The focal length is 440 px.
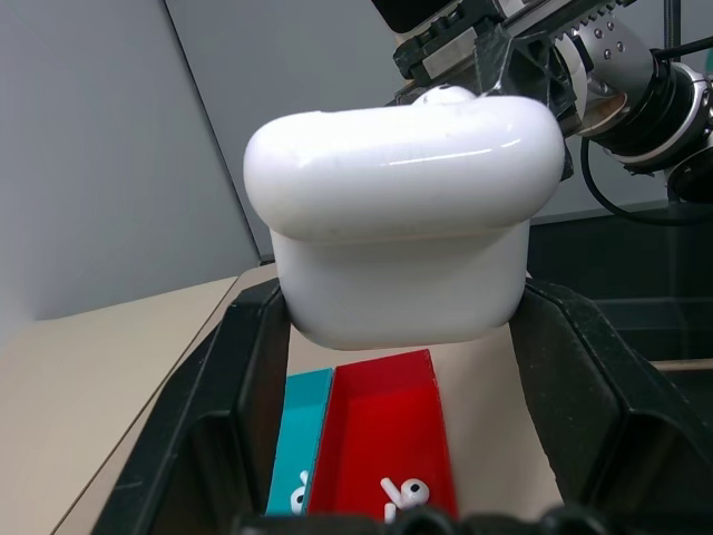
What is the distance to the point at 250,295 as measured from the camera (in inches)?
3.37

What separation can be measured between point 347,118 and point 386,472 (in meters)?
0.247

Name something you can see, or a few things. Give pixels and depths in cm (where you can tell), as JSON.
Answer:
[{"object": "white case", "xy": [402, 222], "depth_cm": 6.8}, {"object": "blue tray", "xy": [299, 435]}]

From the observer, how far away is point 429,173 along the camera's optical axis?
64mm

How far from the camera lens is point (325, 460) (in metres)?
0.263

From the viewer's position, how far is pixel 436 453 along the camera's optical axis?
267 millimetres

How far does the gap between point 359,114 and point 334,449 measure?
0.254 metres

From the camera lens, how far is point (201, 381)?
0.207 ft

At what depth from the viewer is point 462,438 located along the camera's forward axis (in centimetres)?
27.2

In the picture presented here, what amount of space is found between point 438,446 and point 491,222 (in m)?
0.235

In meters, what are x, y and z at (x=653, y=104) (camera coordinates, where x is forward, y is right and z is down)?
(0.249, 0.172, -0.096)

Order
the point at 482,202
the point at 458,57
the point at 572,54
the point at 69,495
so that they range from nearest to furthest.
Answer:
the point at 482,202 < the point at 458,57 < the point at 572,54 < the point at 69,495

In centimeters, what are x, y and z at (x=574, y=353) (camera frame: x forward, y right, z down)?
(6.8, 3.4, 1.3)

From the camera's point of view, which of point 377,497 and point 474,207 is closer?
point 474,207

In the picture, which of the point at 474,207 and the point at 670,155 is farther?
the point at 670,155

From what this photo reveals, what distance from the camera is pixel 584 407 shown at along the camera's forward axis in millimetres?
65

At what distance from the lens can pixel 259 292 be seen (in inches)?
3.43

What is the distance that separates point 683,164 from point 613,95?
0.080 m
